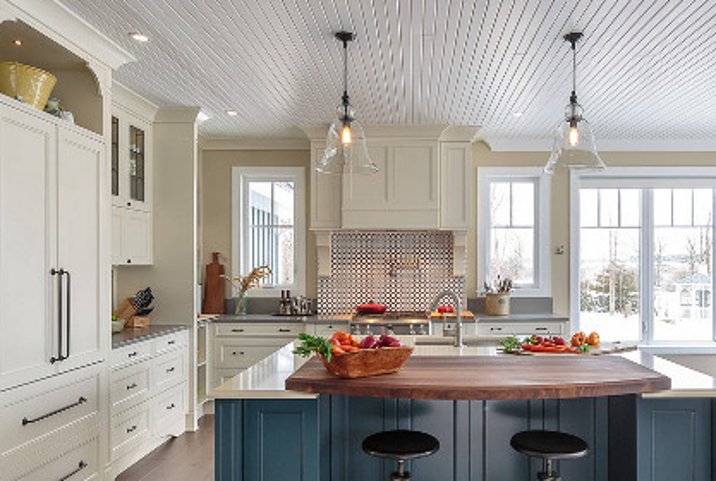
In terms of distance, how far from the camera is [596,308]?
20.3 ft

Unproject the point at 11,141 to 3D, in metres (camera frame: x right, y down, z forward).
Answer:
(-1.55, -0.43, 3.12)

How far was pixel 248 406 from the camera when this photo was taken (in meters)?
2.49

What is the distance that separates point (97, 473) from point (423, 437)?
2256mm

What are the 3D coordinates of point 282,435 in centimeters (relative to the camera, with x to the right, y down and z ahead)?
(-29, 77, 247)

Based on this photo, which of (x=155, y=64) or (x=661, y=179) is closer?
(x=155, y=64)

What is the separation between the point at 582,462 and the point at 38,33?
11.1 feet

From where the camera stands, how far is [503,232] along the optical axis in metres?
6.30

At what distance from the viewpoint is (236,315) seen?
6.21 metres

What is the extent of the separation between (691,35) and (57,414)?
4.02 meters

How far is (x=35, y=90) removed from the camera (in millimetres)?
3370

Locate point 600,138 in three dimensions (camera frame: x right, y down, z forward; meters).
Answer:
(2.45, -1.04, 6.18)

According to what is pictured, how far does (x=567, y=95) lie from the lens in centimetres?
475

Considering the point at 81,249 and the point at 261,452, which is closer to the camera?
the point at 261,452

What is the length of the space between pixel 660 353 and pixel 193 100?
4929 mm

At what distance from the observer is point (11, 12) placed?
125 inches

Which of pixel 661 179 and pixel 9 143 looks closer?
pixel 9 143

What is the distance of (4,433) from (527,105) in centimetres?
411

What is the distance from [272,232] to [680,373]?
15.2ft

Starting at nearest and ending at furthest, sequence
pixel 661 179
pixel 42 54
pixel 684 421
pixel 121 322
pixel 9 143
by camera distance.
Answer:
pixel 684 421 → pixel 9 143 → pixel 42 54 → pixel 121 322 → pixel 661 179

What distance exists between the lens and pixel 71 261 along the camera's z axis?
11.6 feet

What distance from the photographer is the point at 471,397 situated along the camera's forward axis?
2181 mm

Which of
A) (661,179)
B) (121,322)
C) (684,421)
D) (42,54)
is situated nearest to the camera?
(684,421)
